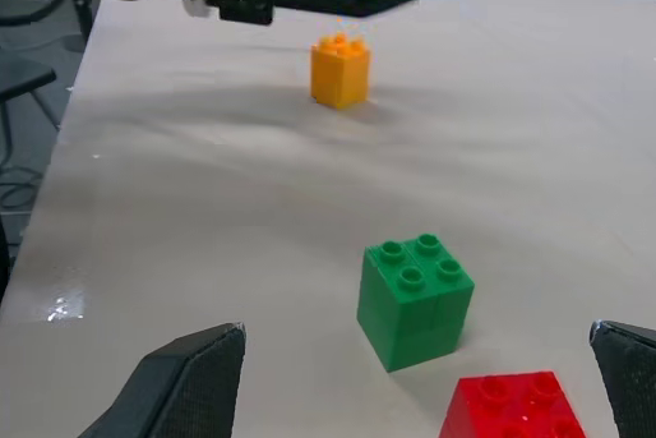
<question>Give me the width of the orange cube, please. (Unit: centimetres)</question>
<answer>about 4.0 cm</answer>
